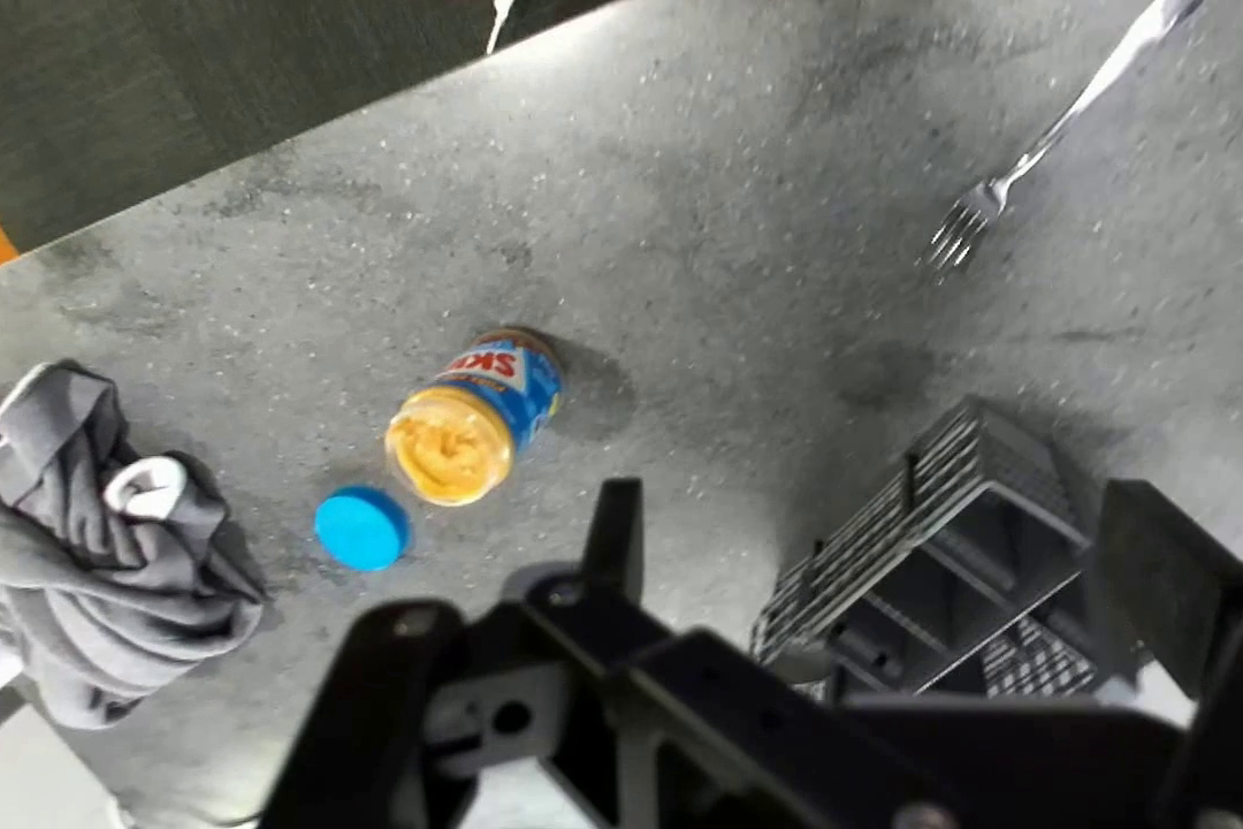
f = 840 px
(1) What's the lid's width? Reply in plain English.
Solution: Side to side, the width of the lid is about 7.4 centimeters.
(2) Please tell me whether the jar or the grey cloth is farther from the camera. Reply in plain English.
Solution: Comparing the jar with the grey cloth, the object at greater depth is the grey cloth.
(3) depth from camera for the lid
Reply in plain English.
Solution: Looking through the camera, the lid is about 66.6 centimeters away.
